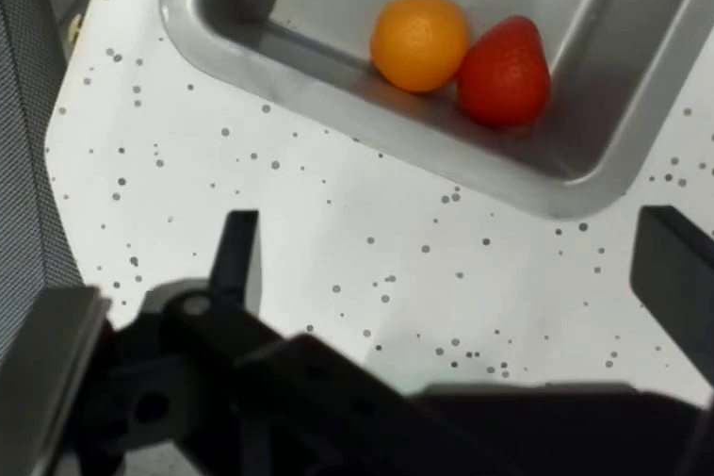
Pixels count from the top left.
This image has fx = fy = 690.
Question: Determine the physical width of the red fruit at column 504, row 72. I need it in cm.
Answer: 3.5 centimetres

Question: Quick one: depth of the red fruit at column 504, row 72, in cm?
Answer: 25.8 centimetres

